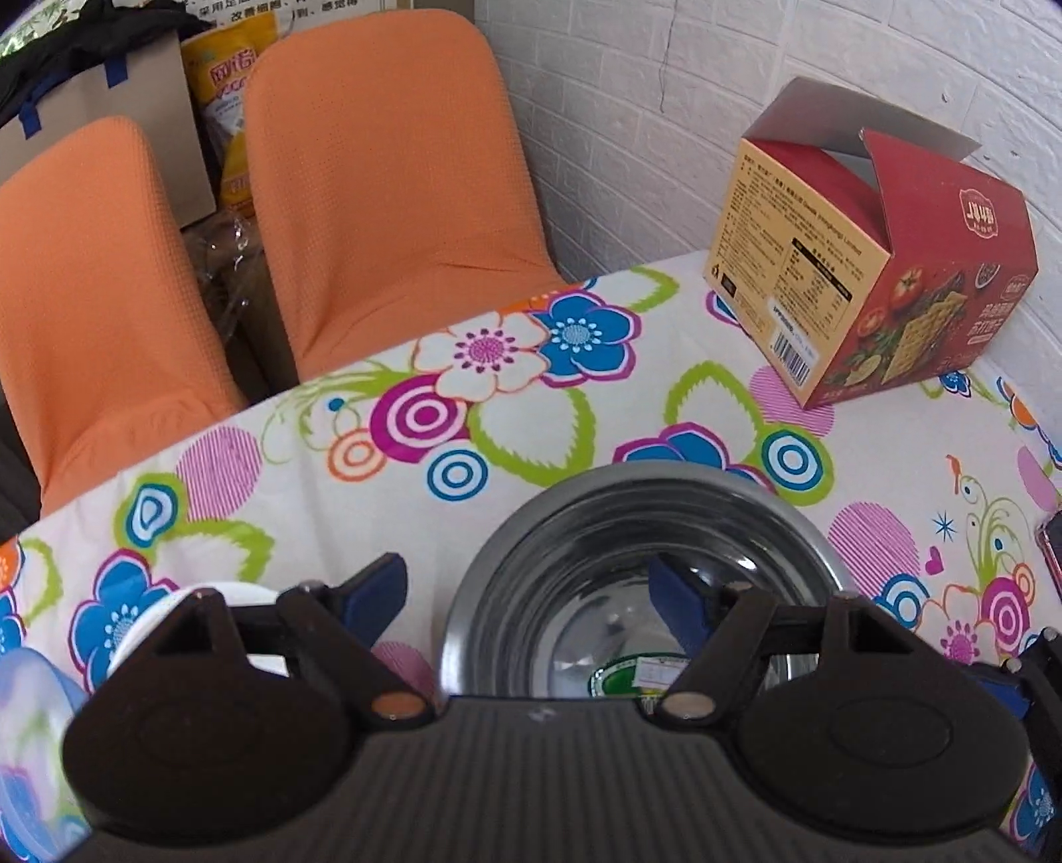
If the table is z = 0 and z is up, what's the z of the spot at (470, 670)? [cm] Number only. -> 5.0
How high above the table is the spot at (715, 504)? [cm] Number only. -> 4.9
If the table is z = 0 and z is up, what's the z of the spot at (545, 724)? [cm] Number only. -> 12.2
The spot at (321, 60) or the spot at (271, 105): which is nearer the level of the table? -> spot at (271, 105)
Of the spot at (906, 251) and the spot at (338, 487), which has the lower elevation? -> spot at (338, 487)
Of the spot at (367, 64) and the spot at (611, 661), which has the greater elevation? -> spot at (367, 64)
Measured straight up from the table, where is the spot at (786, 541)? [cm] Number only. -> 4.6
